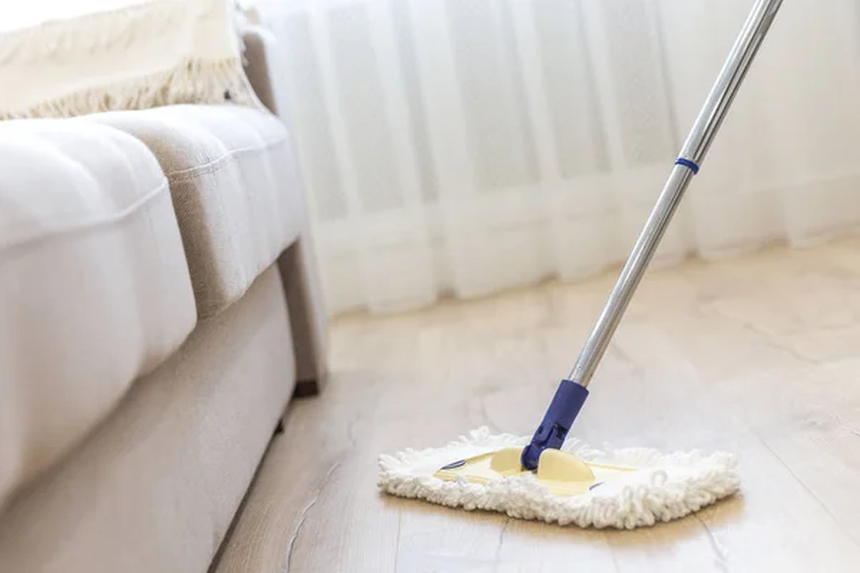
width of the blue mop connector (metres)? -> 0.03 meters
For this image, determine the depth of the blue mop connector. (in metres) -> 2.26 meters
